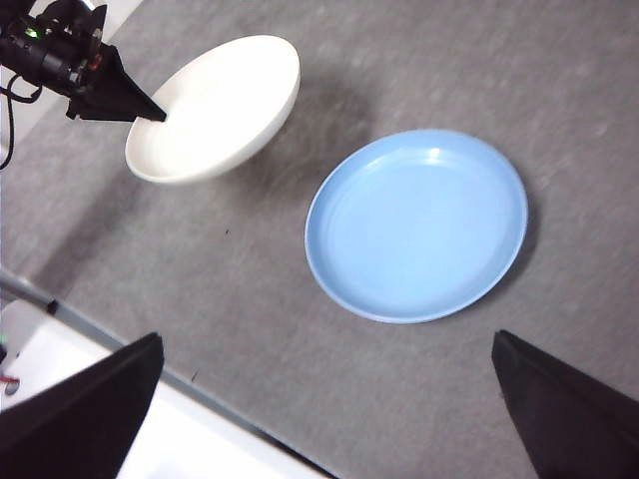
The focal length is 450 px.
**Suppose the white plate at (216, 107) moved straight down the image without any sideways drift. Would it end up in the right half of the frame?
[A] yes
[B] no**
B

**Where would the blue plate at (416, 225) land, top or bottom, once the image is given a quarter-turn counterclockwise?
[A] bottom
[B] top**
B

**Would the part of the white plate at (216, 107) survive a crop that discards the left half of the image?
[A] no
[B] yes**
A

